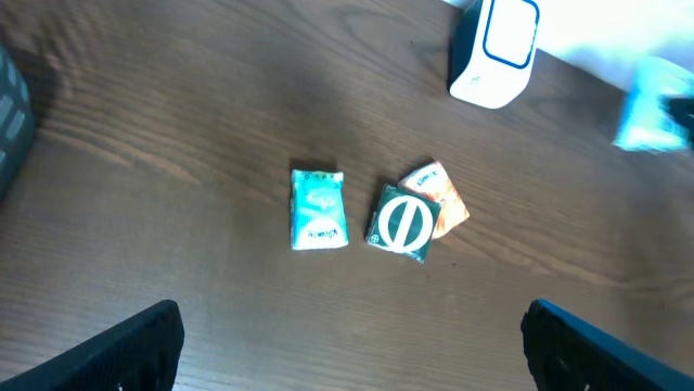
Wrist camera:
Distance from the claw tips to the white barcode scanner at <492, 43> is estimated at 42 cm.
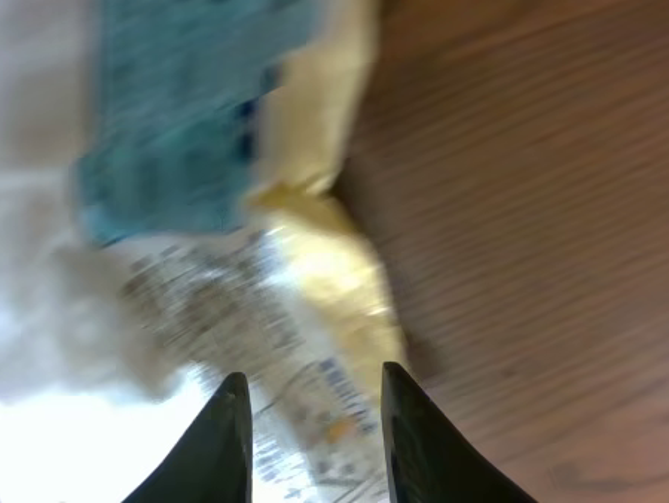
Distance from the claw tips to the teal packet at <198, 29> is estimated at 9 cm.
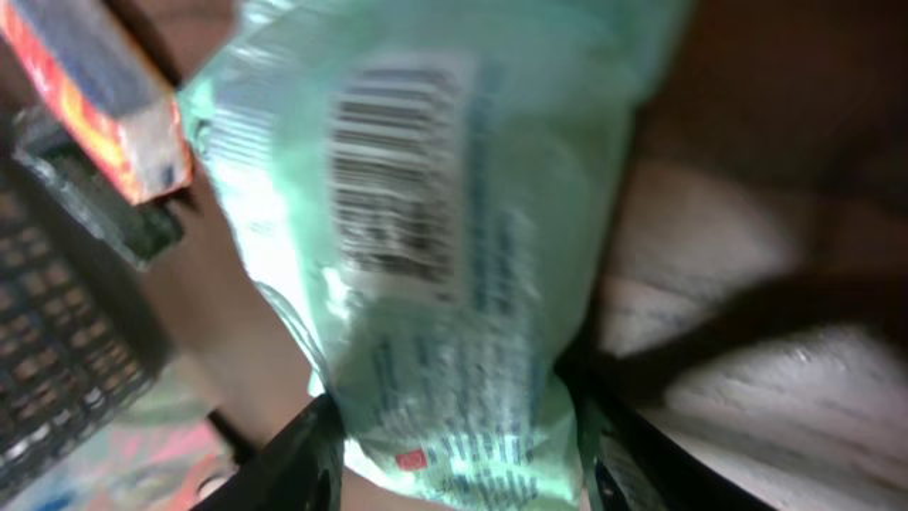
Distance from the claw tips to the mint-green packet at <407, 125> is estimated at 6 cm.
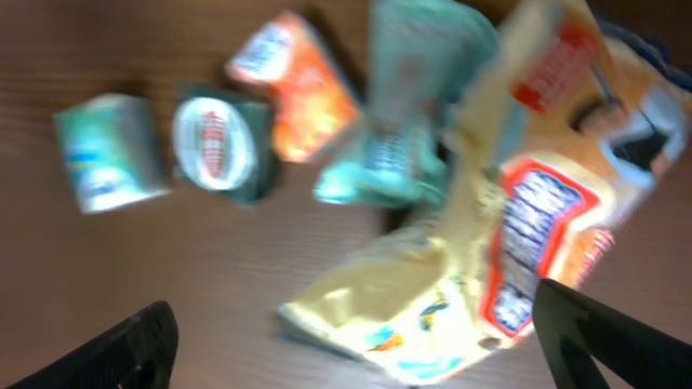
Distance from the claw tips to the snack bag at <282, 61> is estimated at 16 cm.
